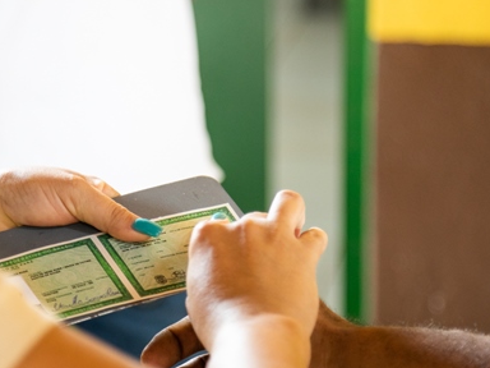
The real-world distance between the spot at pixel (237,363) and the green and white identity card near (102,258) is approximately 24 cm.
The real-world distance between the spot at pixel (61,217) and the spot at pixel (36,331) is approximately 31 cm.
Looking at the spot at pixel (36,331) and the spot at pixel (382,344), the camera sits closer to the spot at pixel (36,331).
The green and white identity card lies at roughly 87 cm from the camera.
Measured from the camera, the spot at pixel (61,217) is 90 cm away.
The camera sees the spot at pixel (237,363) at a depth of 65 cm.
